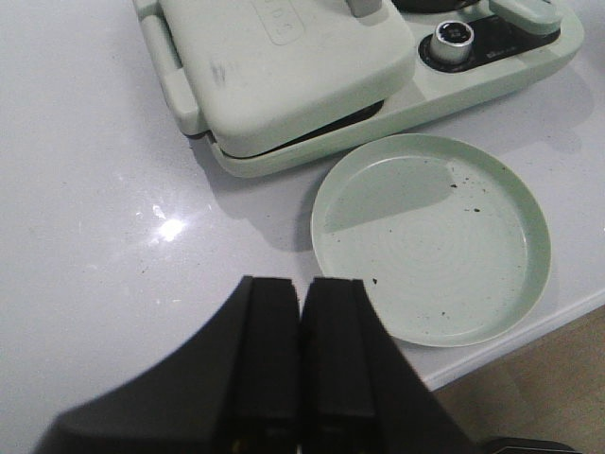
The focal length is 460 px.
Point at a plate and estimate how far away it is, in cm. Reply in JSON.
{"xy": [421, 217], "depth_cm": 39.8}
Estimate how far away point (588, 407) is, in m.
1.041
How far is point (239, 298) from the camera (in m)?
0.104
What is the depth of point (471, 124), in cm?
44.9
